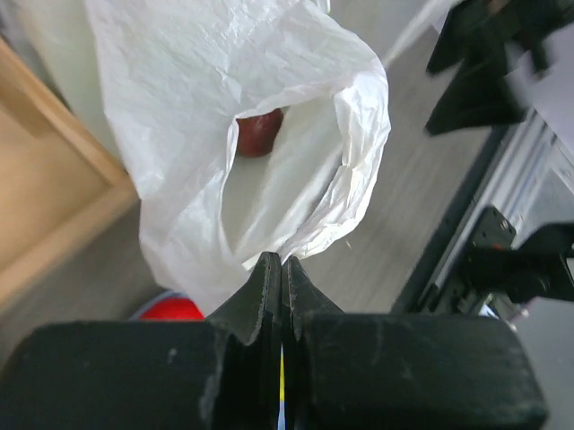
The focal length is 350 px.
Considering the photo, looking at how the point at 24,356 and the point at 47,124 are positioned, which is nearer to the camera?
the point at 24,356

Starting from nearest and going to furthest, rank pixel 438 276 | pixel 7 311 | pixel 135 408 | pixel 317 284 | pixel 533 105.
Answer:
pixel 135 408 < pixel 7 311 < pixel 317 284 < pixel 438 276 < pixel 533 105

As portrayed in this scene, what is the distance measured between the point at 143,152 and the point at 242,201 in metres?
0.204

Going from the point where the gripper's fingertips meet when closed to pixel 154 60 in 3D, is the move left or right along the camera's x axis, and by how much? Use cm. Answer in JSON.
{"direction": "left", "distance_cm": 5.8}

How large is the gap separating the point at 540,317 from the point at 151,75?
2.087ft

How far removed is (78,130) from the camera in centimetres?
28.1

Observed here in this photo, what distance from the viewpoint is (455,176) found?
0.507 metres

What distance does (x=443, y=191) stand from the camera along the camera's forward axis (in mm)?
496

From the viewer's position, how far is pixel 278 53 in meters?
0.148

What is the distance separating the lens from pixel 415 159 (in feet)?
1.580

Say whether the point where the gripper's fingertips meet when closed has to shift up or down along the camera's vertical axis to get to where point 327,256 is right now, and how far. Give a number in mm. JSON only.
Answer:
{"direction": "down", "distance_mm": 28}

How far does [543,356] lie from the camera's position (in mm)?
539

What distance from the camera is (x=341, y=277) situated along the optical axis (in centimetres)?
41.9

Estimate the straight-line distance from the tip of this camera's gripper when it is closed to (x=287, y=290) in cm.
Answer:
5.0

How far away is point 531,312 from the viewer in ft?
1.764

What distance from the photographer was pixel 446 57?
339mm

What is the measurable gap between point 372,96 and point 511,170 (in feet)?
1.727

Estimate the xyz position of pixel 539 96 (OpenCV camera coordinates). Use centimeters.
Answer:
(41.4, -19.9, 57.3)

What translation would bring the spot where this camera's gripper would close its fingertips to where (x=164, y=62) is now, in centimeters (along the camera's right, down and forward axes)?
(-5.3, -8.9, 1.1)

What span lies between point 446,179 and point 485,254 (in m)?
0.116

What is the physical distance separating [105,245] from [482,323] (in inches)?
13.73

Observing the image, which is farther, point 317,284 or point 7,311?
point 317,284

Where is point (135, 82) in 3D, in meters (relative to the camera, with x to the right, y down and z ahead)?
(-0.071, -0.063, 0.164)

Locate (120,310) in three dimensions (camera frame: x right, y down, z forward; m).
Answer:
(-0.156, 0.087, 0.326)

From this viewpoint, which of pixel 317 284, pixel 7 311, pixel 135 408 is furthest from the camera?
pixel 317 284

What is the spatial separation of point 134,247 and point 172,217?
0.640 ft

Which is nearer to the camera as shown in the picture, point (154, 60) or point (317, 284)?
point (154, 60)
